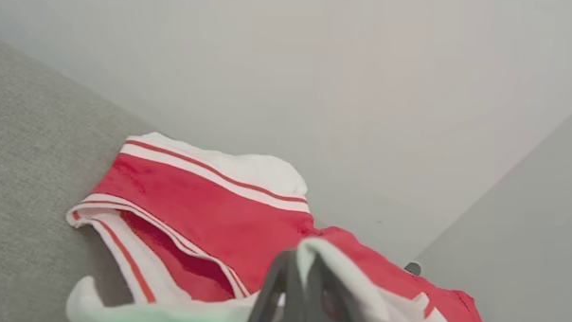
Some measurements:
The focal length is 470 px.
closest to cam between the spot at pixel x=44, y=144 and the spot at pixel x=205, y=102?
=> spot at pixel x=44, y=144
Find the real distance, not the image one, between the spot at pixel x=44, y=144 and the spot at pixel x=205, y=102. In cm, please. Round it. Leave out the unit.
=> 31
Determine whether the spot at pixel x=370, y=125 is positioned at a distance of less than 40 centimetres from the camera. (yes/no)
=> no
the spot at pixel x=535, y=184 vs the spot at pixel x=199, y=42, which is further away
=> spot at pixel x=535, y=184
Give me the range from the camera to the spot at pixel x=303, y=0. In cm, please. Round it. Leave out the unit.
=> 54
